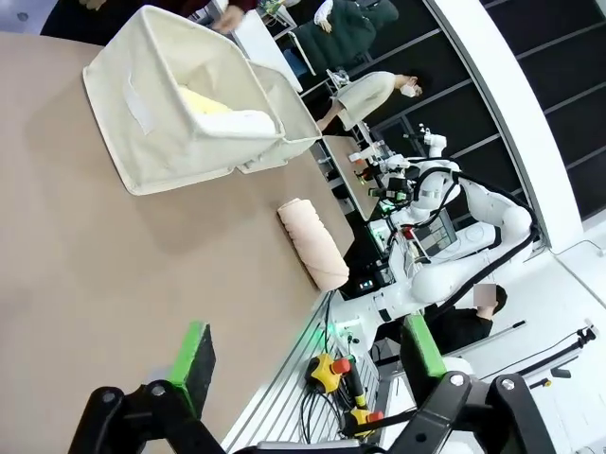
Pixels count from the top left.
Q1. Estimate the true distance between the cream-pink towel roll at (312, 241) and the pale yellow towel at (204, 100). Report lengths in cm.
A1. Roughly 36.3 cm in a straight line.

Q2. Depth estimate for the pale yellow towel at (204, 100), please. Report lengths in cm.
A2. Looks like 52.6 cm.

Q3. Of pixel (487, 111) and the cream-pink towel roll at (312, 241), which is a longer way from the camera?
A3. Pixel (487, 111) sits farther back.

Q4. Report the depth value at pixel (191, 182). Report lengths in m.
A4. Maybe 0.522 m.

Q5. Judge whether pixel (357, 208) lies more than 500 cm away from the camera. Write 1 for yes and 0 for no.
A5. 0

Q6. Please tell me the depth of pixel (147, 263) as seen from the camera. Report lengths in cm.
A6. Its depth is about 38.1 cm.

